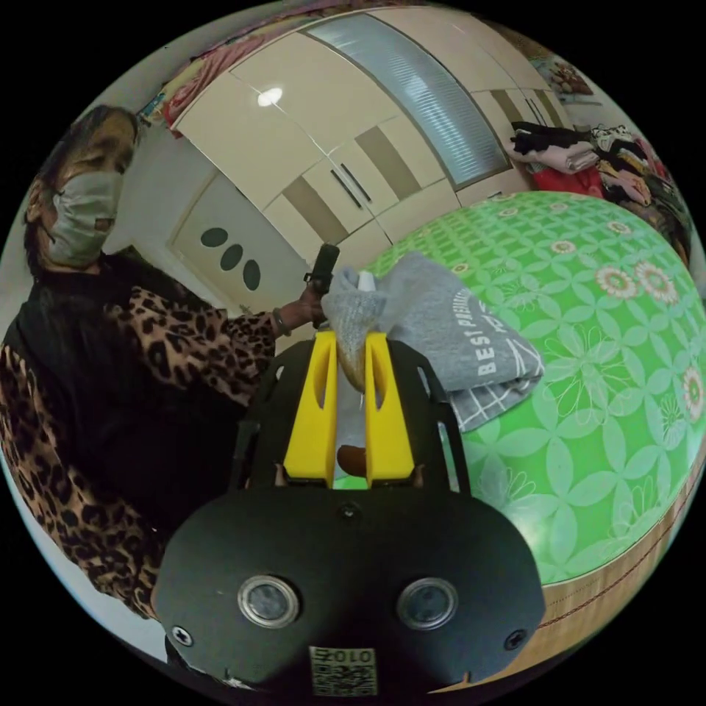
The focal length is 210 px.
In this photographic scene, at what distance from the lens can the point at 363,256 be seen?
1.117 meters

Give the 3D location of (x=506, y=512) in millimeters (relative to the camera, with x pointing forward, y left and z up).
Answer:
(139, -159, -156)

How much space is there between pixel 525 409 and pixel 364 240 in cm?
114.3

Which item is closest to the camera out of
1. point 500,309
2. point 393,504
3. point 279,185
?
point 393,504

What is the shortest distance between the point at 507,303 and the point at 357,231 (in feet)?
3.202

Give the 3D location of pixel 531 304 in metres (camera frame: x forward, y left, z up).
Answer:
(0.264, -0.308, 0.095)

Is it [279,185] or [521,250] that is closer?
[521,250]

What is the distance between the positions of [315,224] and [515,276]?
3.383 feet

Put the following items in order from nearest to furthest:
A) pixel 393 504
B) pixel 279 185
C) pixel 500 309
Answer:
1. pixel 393 504
2. pixel 500 309
3. pixel 279 185

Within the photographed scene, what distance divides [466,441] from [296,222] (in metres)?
1.230

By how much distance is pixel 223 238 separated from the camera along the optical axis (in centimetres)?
161.9

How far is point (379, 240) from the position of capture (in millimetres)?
1054

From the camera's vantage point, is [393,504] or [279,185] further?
[279,185]

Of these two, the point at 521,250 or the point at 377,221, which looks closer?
the point at 521,250

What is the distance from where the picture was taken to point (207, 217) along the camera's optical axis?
1.427m

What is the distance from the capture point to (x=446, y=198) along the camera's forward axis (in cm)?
87.9

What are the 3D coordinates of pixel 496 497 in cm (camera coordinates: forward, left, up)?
(15.7, -15.4, -14.6)

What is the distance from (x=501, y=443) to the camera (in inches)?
7.51

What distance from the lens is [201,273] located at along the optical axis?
6.081ft

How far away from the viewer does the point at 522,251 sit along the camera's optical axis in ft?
1.120

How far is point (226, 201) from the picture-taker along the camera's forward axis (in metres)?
1.335

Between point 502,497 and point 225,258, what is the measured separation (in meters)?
2.503

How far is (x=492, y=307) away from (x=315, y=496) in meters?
0.406
